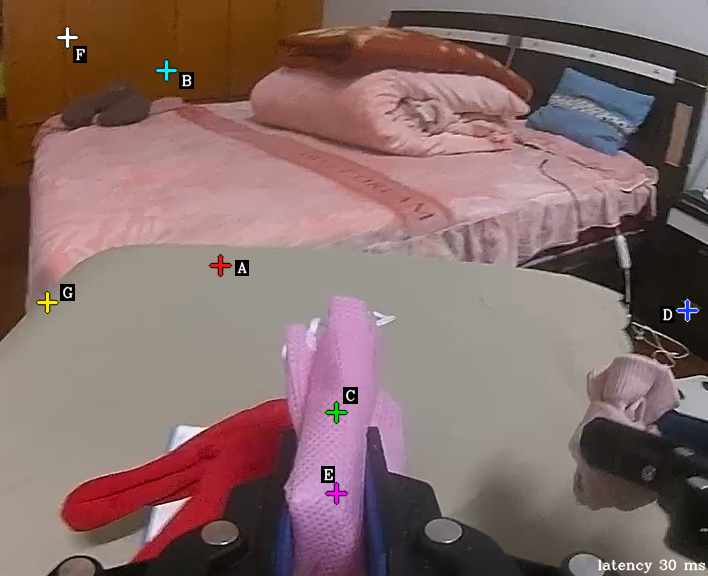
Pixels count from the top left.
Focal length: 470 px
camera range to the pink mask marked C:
11.2 centimetres
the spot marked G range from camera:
36.4 centimetres
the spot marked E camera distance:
9.1 centimetres
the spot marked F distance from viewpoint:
223.0 centimetres
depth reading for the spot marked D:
131.3 centimetres
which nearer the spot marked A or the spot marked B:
the spot marked A
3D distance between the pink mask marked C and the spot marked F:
319.8 centimetres
